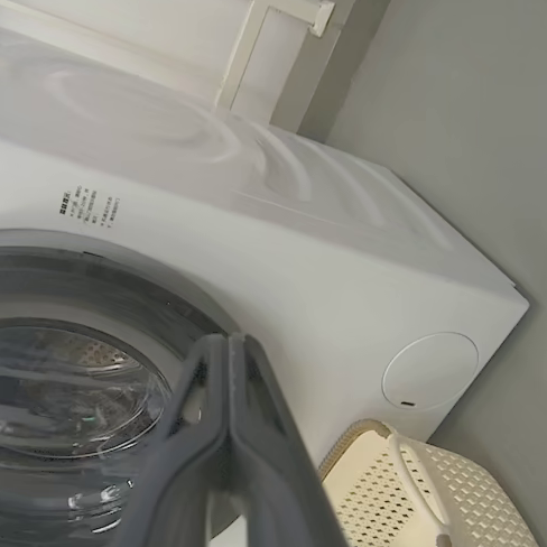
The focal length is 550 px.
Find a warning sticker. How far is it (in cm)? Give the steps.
Location: (89, 205)
Opposite edges: (63, 196), (115, 216)
Size in the image = √((115 - 63)² + (216 - 196)²) = 56 px
Actual size ≈ 4.3 cm
Depth = focal length × actual size / size in the image = 550 × 4.3 / 56 = 42.2 cm
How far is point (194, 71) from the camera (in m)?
1.125
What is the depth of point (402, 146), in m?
0.859
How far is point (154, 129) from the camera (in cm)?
52.8
